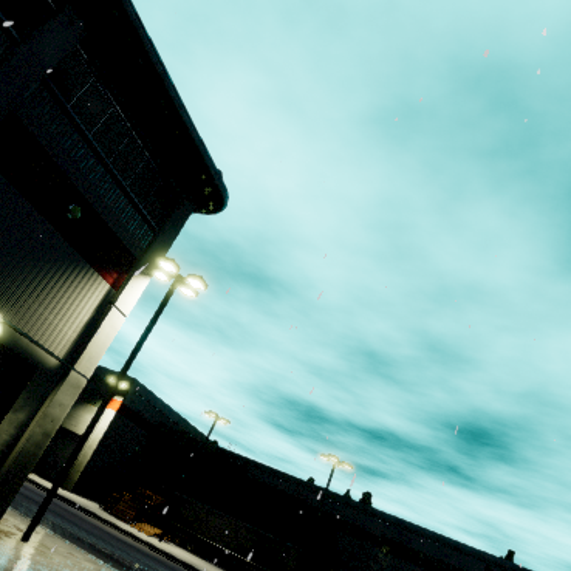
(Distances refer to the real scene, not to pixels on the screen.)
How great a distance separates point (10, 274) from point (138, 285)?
512 cm

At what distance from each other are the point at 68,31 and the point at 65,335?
9324 mm

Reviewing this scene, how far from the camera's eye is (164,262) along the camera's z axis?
18564 mm

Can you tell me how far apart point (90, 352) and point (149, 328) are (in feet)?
7.31

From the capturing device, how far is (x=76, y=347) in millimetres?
16795

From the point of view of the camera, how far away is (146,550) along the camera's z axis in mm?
31729

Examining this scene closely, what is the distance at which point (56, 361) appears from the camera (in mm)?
16172

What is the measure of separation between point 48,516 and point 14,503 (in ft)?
6.98

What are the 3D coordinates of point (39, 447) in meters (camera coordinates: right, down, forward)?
(-7.86, 5.12, 16.03)

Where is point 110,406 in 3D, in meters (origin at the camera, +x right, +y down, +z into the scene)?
(-16.69, 11.32, 47.64)

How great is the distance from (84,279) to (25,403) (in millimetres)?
4178

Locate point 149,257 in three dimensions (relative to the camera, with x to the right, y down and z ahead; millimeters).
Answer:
(-5233, -1112, 18825)

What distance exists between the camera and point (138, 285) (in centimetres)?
1859

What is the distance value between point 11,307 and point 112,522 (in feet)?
87.0

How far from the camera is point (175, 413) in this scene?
55954 mm

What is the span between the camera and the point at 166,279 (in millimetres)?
20009

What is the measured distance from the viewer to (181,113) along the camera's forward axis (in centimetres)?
1716

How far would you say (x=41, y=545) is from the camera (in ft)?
52.7
